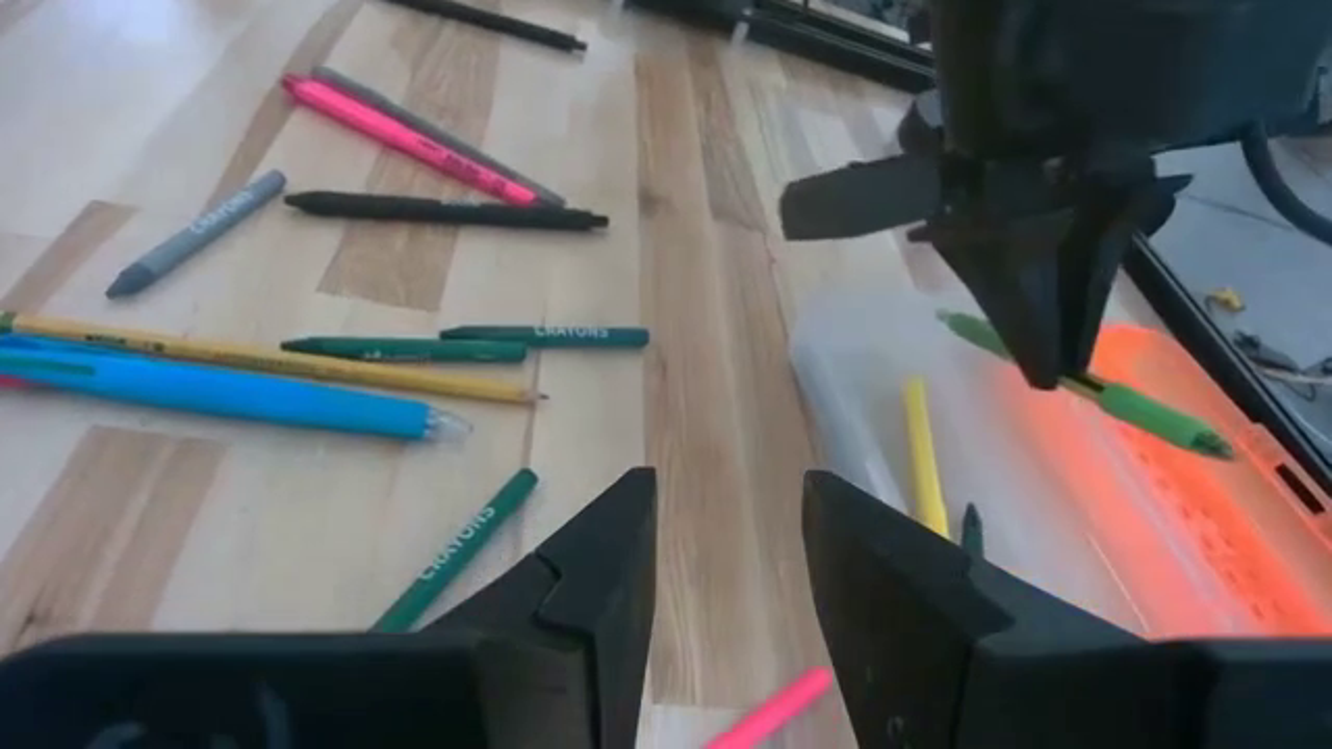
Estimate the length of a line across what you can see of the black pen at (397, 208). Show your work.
Physical size ≈ 14.4 cm
Endpoints: (285, 201), (605, 221)
Size in pixels = √((605 - 285)² + (221 - 201)²) = 321 px
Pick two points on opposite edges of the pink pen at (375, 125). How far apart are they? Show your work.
Physical size ≈ 13.9 cm
Endpoints: (283, 78), (528, 204)
Size in pixels = √((528 - 283)² + (204 - 78)²) = 276 px
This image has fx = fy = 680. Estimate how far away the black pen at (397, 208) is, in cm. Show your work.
Distance from the camera = focal length · physical size / size in pixels = 680 · 14.4 / 321 = 30.5 cm
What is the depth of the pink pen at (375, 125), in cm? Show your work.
Distance from the camera = focal length · physical size / size in pixels = 680 · 13.9 / 276 = 34.2 cm
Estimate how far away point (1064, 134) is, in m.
0.210
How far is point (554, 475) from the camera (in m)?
0.247
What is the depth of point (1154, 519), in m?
0.283
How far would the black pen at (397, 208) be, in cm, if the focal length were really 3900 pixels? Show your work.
Distance from the camera = focal length · physical size / size in pixels = 3900 · 14.4 / 321 = 175.0 cm
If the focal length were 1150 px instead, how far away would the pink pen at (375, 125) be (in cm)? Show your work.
Distance from the camera = focal length · physical size / size in pixels = 1150 · 13.9 / 276 = 57.9 cm
